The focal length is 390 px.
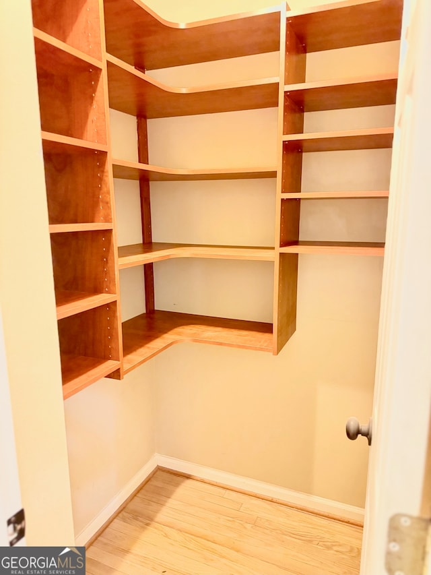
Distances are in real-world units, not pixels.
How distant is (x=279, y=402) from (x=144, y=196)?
56.6 inches

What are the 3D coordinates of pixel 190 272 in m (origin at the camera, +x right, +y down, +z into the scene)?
(-0.15, -0.09, 2.31)

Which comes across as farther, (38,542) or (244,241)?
(244,241)

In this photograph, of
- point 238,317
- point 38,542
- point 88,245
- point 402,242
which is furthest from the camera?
point 238,317

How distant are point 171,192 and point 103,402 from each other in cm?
124

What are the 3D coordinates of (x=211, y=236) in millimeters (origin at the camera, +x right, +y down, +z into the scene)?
(-25, -291, 2223)

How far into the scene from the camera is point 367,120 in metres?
1.83

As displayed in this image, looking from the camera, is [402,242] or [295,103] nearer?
[402,242]

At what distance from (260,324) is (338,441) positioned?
775 mm

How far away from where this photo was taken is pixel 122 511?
7.27 feet

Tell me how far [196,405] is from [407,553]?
202 cm

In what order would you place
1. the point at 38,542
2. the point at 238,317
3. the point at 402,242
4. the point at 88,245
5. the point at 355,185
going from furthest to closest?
the point at 238,317, the point at 355,185, the point at 88,245, the point at 38,542, the point at 402,242

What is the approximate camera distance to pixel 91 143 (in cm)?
134

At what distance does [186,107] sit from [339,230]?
1014 millimetres

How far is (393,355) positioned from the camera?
50 cm

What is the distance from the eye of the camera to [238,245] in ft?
7.09

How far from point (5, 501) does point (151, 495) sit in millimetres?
1882

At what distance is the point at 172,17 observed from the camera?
2111 millimetres

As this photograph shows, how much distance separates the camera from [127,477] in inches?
92.4

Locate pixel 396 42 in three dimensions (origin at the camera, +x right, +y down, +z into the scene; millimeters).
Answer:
(809, -1097, 1727)

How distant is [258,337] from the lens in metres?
1.93

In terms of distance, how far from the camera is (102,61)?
1.35 m

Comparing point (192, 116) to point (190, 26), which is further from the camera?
point (192, 116)
